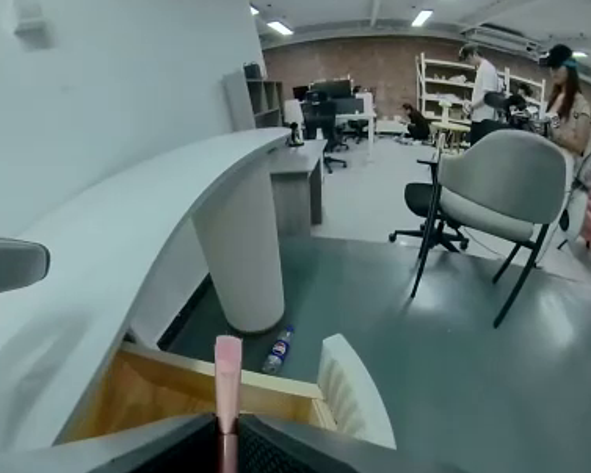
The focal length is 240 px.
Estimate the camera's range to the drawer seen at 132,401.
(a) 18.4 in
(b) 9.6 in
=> (b)
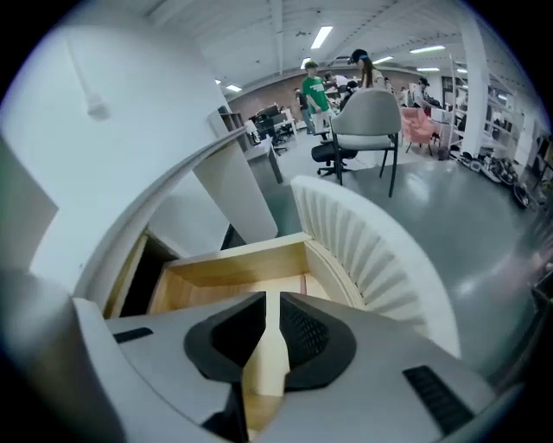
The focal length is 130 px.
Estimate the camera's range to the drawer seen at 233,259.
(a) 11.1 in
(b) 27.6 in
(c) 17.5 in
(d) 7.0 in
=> (d)
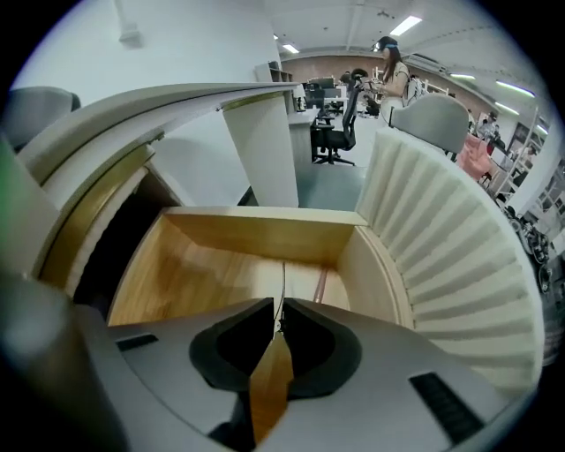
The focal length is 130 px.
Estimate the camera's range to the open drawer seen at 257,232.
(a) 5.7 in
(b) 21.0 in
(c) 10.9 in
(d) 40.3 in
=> (a)
